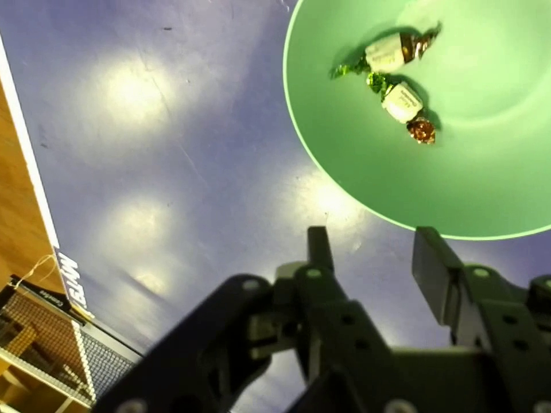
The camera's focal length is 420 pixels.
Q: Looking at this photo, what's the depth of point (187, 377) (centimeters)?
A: 8.6
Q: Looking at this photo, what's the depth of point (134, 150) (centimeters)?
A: 46.1
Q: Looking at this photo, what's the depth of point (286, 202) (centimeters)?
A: 39.9
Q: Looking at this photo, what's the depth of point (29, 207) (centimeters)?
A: 250.1
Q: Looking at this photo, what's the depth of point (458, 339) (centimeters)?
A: 12.0
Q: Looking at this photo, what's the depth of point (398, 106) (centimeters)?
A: 26.8
